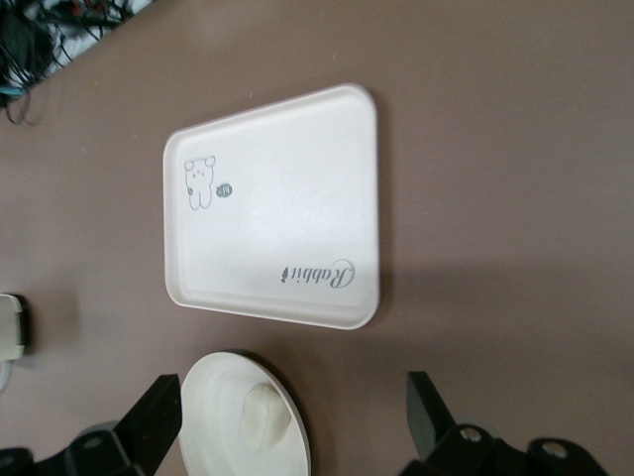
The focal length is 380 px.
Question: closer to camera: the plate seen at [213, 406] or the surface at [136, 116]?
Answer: the plate seen at [213, 406]

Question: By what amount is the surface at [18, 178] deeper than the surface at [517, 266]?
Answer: 55.6 centimetres

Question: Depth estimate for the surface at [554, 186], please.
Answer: 26.2 centimetres

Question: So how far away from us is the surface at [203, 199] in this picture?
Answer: 46.4 centimetres

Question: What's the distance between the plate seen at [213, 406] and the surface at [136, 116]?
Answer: 41.7 centimetres

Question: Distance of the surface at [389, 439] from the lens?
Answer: 33.5 centimetres

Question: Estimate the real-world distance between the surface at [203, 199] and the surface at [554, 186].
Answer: 36.4 centimetres

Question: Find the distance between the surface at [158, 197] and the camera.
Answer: 52.8 centimetres

